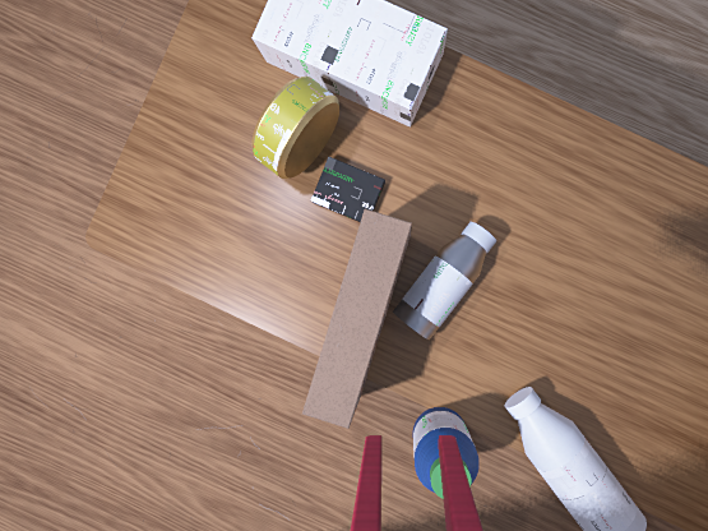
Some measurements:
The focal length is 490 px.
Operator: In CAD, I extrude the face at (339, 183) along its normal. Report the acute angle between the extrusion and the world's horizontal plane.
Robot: 90 degrees.
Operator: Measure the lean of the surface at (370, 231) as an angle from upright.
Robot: 90 degrees.
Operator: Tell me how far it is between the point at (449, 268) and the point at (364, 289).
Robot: 4 in.
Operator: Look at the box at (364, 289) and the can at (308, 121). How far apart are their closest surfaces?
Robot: 3 in.
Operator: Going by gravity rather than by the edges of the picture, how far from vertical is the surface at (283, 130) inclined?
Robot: 74 degrees.
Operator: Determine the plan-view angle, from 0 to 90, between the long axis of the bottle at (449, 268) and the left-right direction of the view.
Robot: 53 degrees.
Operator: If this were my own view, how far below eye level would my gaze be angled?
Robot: 84 degrees.
